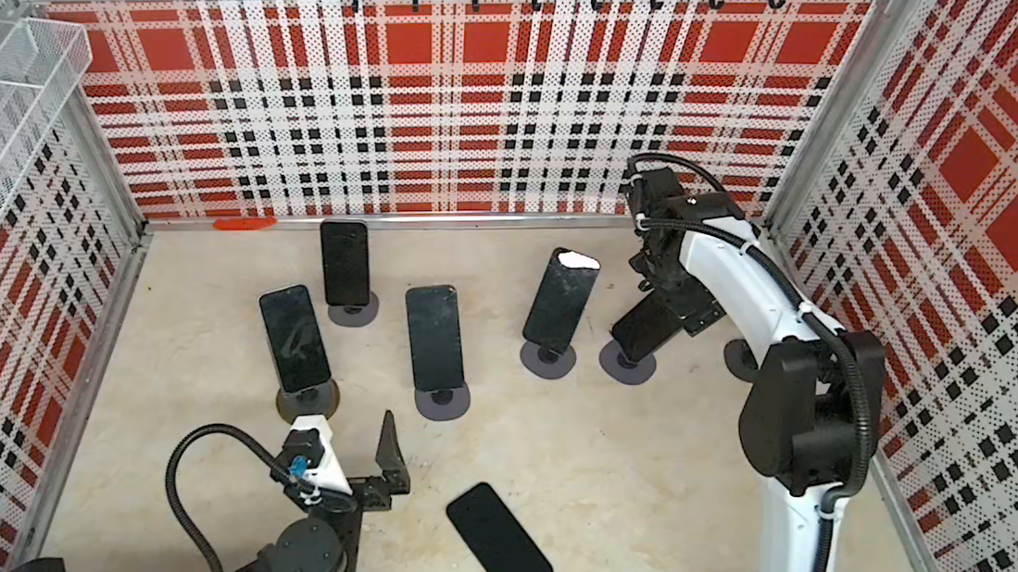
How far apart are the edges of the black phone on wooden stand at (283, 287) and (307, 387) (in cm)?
14.2
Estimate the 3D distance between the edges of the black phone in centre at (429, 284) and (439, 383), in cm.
13.7
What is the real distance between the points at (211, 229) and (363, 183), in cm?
29.5
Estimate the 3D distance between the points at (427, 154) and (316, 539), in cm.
74.9
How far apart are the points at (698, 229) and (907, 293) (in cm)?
47.4
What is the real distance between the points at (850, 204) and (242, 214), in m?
1.040
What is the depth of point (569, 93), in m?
1.088
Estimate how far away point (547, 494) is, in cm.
91.4
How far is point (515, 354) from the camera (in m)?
1.053
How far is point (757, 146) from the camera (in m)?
1.156
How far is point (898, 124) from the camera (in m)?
0.958
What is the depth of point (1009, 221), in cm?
79.2
